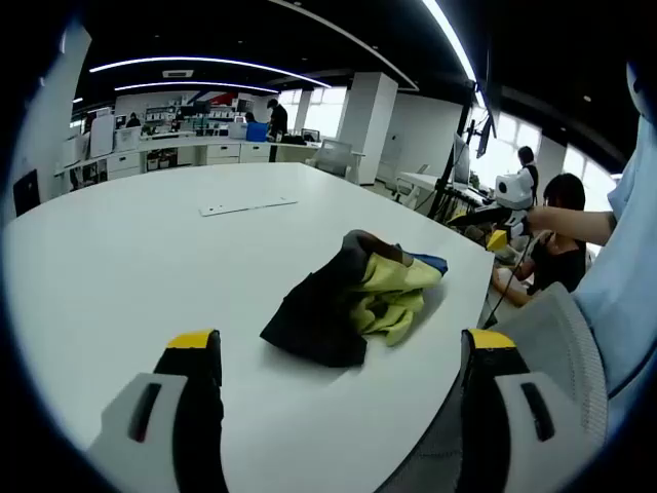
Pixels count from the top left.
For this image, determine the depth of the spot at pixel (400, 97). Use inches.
Maybe 174.6 in.

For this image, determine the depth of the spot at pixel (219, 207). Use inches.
Maybe 19.5 in.

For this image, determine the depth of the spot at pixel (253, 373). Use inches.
Maybe 7.1 in.

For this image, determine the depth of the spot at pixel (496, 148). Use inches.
Maybe 135.8 in.

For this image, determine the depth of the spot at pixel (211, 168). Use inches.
Maybe 32.8 in.

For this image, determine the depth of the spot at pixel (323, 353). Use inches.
Maybe 8.3 in.

